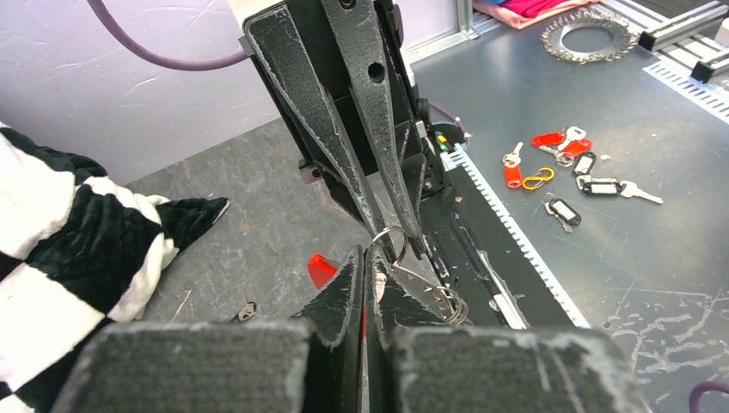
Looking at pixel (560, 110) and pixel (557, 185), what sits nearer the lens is pixel (557, 185).
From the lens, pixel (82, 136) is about 75 cm away.
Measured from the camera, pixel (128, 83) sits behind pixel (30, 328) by 24 cm.
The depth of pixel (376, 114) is 16 cm.
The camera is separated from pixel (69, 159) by 62 cm.
